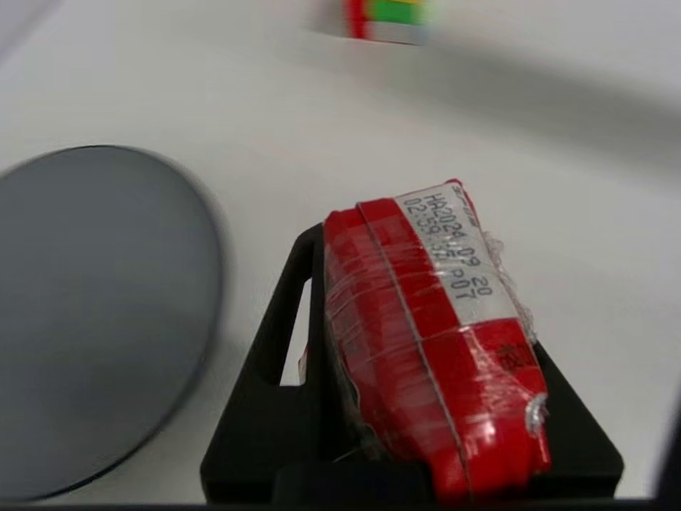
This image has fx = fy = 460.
Along the camera's viewing axis, the spot at pixel <453, 34> is 35.6 centimetres out.
Along the camera's viewing axis, the spot at pixel <294, 225> is 30.2 centimetres out.
Along the camera's viewing axis, the spot at pixel <178, 394> is 25.3 centimetres out.
Along the camera's viewing axis, the spot at pixel <403, 140> is 32.0 centimetres out.
Along the camera's viewing axis, the spot at pixel <136, 28> is 40.7 centimetres out.
Along the camera's viewing axis, the spot at pixel <342, 43> is 36.7 centimetres out.
